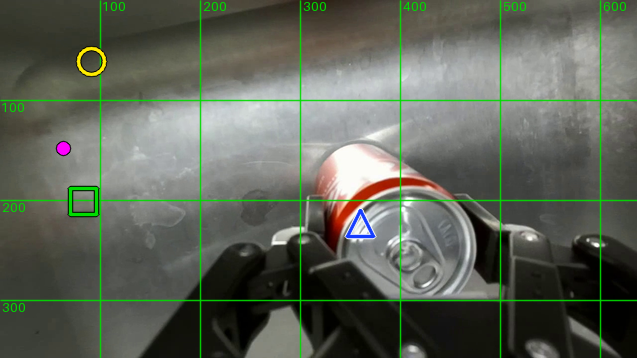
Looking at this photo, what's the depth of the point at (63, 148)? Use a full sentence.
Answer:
In camera coordinates, the point at (63, 148) has a depth of 22.2 cm.
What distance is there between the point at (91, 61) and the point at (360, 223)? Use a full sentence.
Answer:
From the point at (91, 61) to the point at (360, 223) it is 18.2 cm.
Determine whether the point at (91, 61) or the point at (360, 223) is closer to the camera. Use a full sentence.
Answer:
Of the point at (91, 61) and the point at (360, 223), nearest the camera position is the point at (360, 223).
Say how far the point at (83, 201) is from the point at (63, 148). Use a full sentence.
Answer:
The point at (83, 201) and the point at (63, 148) are 3.5 cm apart.
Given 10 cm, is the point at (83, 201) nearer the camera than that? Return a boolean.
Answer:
False
